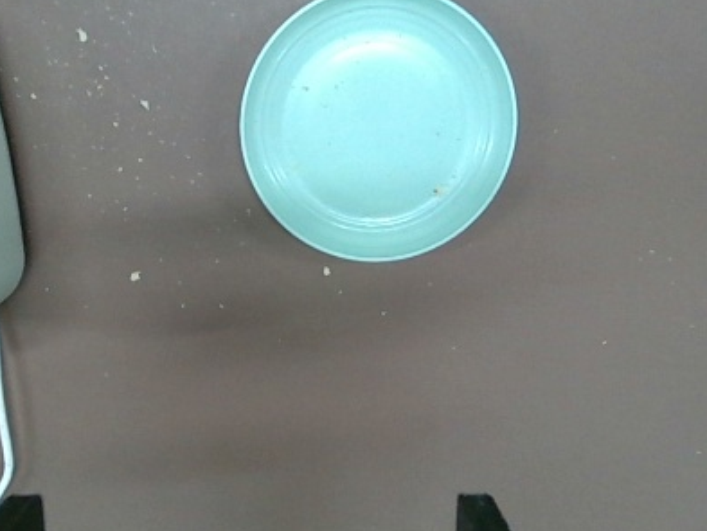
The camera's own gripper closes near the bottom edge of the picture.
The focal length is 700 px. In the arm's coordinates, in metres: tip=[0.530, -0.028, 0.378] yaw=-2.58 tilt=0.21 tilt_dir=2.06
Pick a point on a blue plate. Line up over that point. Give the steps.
Blue plate: at (376, 116)
Where the gripper would land: (289, 181)
Offset right in the image ~ 0.065 m
Offset up in the image ~ 0.048 m
Image right, in the arm's axes = (cos(yaw), sin(yaw)) = (cos(-2.58), sin(-2.58)) = (-0.846, -0.533)
Image up, in the arm's axes = (-sin(yaw), cos(yaw)) = (0.533, -0.846)
Move = offset right * image right + offset up * image up = 0.065 * (-0.846, -0.533) + 0.048 * (0.533, -0.846) = (-0.029, -0.075) m
Goal = tip + move = (0.530, -0.028) + (-0.029, -0.075) = (0.501, -0.103) m
Length of the move = sqrt((-0.029)**2 + (-0.075)**2) = 0.080 m
Lined up to begin with (within 0.02 m)? 0.080 >= 0.02, so no
